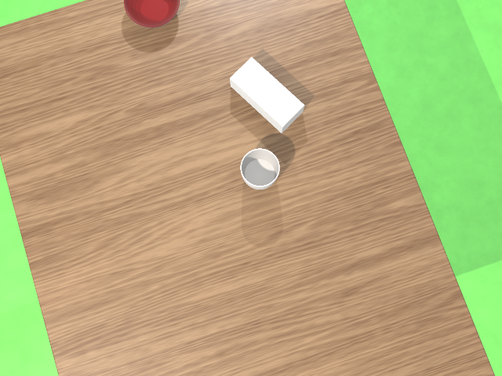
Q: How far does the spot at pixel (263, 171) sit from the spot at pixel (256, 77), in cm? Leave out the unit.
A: 18
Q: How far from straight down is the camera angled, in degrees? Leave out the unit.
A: 10
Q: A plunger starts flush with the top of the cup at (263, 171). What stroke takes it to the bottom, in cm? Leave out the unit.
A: 6
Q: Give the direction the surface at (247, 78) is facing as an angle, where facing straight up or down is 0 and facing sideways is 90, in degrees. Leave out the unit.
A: 0
